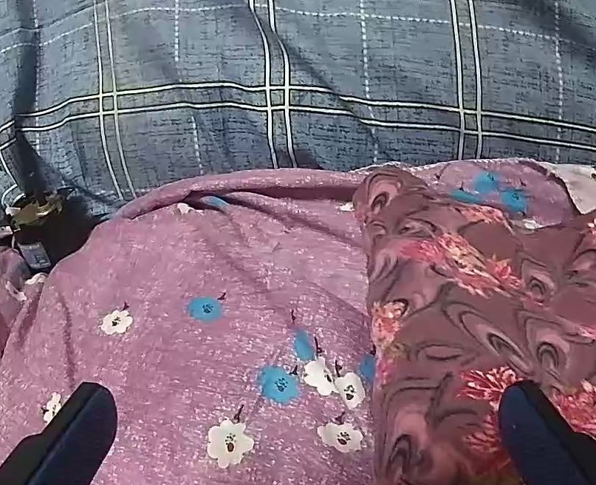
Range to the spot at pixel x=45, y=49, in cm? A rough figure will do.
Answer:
around 34 centimetres
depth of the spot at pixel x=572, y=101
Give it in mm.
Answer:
around 294 millimetres
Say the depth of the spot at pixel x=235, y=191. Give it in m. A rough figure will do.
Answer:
around 0.33 metres
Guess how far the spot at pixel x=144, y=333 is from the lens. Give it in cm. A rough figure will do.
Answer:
around 24 centimetres
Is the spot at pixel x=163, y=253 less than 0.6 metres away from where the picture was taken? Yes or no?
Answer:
yes
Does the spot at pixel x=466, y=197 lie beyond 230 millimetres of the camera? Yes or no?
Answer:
yes
